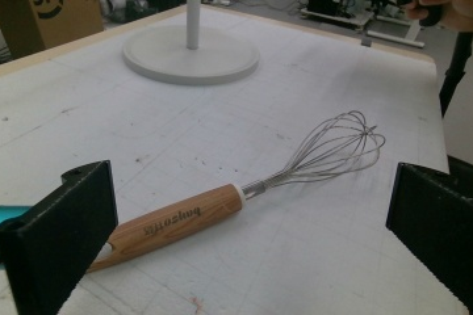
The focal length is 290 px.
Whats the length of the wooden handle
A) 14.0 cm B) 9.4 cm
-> B)
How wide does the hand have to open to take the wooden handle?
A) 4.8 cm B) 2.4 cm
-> B)
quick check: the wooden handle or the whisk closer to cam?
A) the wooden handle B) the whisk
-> A)
